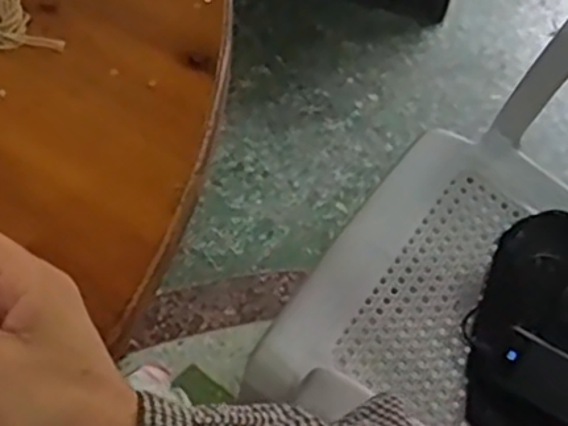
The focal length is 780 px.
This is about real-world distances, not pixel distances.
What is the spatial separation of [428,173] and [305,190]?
0.509 m

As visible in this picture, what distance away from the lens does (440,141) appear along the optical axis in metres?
0.936

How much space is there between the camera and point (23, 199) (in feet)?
1.478

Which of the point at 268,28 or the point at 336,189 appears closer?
the point at 336,189

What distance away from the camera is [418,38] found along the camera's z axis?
5.399ft

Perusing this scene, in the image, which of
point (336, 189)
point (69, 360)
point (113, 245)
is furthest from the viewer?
point (336, 189)

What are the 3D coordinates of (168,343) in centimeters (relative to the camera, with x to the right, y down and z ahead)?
(-18.4, 20.5, 122.5)

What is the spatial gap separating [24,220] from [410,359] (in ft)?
1.601

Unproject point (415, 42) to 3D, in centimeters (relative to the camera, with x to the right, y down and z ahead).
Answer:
(27.3, -35.6, 163.4)

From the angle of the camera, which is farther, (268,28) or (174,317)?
(268,28)

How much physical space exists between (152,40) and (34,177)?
0.448ft

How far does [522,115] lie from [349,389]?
1.556 feet

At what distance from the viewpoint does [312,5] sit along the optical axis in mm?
1732

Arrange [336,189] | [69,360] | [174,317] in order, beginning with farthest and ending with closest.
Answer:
1. [336,189]
2. [174,317]
3. [69,360]

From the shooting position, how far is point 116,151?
47.7 centimetres

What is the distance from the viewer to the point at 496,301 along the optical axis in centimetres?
86.5

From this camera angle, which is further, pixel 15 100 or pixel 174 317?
pixel 174 317

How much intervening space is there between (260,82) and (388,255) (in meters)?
0.775

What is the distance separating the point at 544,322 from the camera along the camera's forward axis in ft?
2.745

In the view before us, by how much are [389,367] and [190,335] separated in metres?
0.518

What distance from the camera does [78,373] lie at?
0.939 ft

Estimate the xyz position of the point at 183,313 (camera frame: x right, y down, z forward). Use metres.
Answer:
(-0.164, 0.162, 1.262)

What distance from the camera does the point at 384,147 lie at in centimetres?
145.7
